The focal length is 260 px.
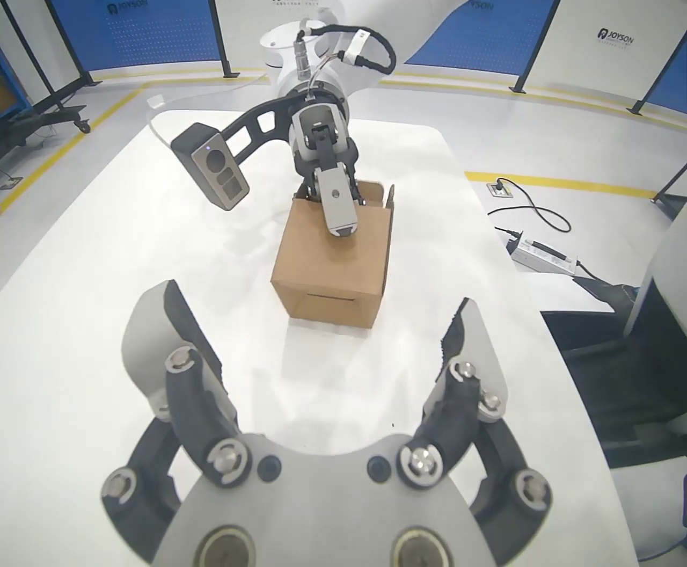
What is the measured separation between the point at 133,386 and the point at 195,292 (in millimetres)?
99

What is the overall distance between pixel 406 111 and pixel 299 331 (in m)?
2.43

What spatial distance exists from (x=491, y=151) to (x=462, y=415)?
2.18 metres

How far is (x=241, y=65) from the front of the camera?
2.41 meters

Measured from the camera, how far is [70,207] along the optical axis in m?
0.33

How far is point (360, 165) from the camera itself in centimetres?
43.0

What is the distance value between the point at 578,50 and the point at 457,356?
3.90 metres

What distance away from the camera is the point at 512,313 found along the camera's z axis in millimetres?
270

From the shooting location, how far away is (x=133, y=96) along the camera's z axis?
2210 millimetres

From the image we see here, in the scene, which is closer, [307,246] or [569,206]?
[307,246]

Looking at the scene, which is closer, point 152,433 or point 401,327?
point 152,433

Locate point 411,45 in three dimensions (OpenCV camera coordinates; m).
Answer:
(0.082, -0.240, 0.239)

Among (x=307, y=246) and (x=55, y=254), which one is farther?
(x=55, y=254)

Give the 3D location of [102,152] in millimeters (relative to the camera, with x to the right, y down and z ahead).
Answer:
(-1509, -908, 1608)

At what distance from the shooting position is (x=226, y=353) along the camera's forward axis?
0.751 ft

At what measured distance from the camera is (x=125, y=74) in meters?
2.41

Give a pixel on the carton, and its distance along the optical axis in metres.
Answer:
(333, 259), 0.192 metres

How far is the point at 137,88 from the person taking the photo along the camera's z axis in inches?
91.46
